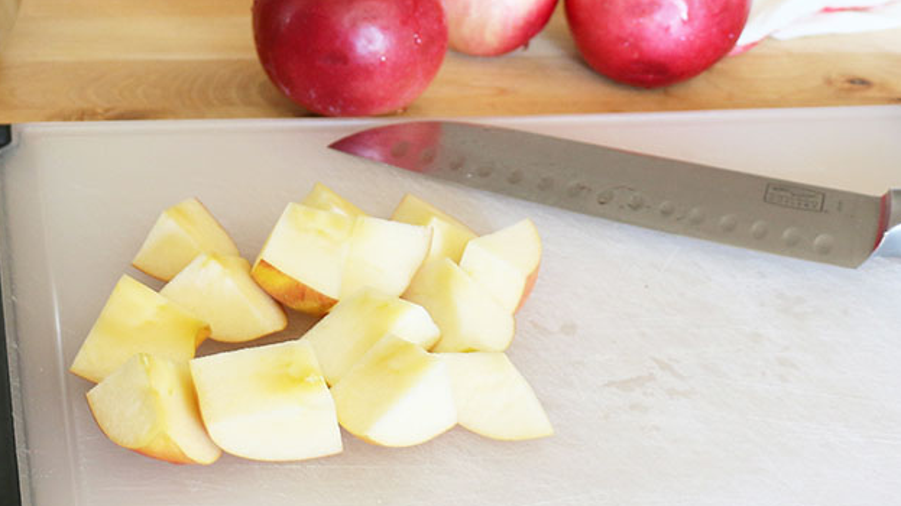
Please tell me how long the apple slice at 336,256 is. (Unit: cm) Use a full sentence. Judging from the image, the apple slice at 336,256 is about 5.7 cm long.
